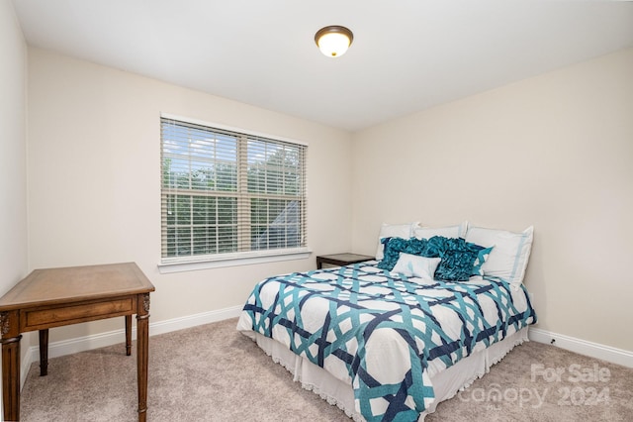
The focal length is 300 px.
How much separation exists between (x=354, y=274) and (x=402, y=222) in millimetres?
1354

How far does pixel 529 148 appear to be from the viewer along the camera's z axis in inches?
111

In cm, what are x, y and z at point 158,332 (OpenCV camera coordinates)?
(-150, 115, 288)

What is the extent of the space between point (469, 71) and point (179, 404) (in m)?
3.35

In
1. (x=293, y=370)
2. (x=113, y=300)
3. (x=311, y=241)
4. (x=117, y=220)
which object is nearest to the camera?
(x=113, y=300)

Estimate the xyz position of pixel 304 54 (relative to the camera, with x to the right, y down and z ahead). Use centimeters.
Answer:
(-10, -126, 245)

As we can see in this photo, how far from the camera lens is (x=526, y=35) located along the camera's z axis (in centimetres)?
216

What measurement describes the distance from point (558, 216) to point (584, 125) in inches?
30.6

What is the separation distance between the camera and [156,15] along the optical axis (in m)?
1.97

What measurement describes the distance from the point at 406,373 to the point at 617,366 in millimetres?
2049

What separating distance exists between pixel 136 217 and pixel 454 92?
11.0 ft

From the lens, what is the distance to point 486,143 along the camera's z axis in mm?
3135

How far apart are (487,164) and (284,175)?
2.31m

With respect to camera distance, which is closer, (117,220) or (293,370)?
(293,370)

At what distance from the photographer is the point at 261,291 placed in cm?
251

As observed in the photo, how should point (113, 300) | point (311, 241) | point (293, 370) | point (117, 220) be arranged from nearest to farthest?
point (113, 300) → point (293, 370) → point (117, 220) → point (311, 241)

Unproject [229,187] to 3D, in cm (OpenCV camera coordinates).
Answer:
(-98, -26, 344)

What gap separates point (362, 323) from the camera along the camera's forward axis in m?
1.68

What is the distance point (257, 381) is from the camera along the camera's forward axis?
206cm

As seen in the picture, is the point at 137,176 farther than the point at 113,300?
Yes

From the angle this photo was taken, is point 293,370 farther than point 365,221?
No

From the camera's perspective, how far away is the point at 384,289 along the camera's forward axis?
2.30 metres

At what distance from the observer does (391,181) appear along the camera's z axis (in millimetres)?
4062
